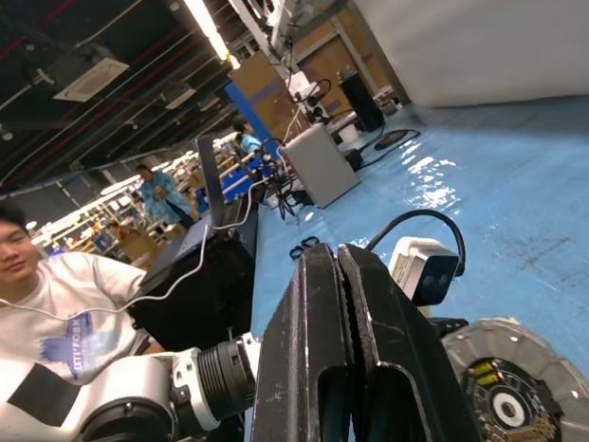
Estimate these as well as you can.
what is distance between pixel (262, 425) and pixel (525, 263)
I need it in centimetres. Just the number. 38.0
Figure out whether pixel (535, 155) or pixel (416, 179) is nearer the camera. pixel (535, 155)
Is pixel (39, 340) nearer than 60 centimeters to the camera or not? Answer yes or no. No
